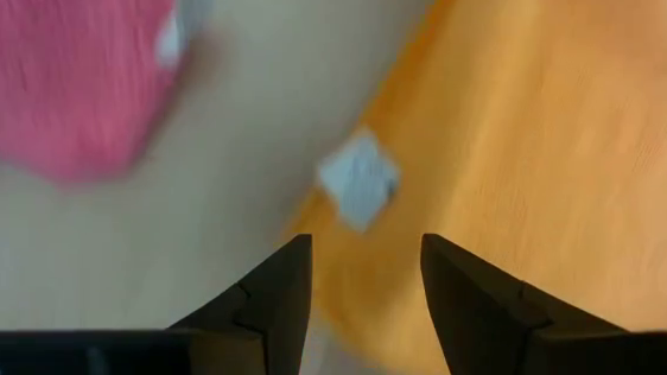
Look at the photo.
Would you say the point at [32, 250] sits under 60 mm away from the camera? -> no
How much distance separates the camera from the point at [230, 311]? No need to be exact. -> 64 mm
does the camera sit more than 45 mm from the point at [157, 53] -> yes
Find out if the point at [91, 239] is farther than 260 mm from the camera -> no
Quick one: depth of the point at [199, 33]? No need to be exact. -> 118 mm
